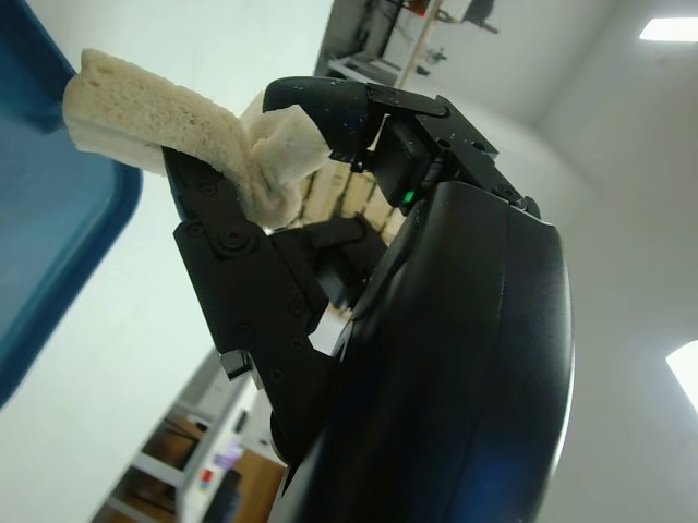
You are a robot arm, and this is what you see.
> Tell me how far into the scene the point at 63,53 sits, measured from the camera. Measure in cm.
13.3cm
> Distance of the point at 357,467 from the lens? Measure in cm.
4.9cm
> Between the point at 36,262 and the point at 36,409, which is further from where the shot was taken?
the point at 36,409
